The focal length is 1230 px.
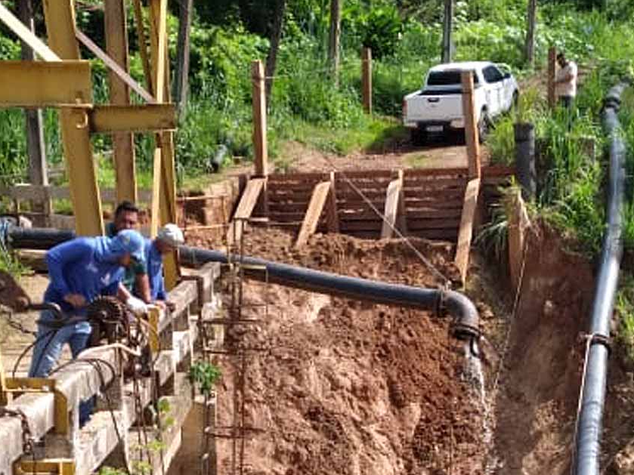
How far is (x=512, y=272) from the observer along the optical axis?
1594cm

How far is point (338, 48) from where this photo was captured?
96.0 feet

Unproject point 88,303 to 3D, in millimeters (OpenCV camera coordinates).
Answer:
(-1650, 475, 8920)

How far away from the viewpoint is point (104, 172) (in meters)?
20.0

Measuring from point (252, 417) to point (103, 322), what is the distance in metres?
4.96

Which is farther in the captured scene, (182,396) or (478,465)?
(478,465)

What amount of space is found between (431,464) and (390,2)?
26945mm

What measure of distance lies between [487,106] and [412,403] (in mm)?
10502

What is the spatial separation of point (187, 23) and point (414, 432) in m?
10.00

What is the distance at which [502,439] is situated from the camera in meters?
14.1

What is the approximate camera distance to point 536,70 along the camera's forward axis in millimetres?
34187

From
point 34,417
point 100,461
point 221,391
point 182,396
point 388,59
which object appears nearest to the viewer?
point 34,417

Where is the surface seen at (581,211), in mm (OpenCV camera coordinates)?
(3423, -342, 15943)

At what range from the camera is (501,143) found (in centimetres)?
1786

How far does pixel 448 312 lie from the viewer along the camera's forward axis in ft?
45.9

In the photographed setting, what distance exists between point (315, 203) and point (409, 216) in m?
1.37

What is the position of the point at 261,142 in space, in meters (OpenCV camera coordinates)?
(-0.81, -1.38, 17.83)

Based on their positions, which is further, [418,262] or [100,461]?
[418,262]

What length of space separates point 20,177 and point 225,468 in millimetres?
7839

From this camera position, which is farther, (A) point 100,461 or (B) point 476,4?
(B) point 476,4

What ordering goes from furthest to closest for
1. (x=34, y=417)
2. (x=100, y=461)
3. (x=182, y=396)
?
(x=182, y=396)
(x=100, y=461)
(x=34, y=417)

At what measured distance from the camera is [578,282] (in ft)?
50.1

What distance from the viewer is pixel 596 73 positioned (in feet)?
82.3
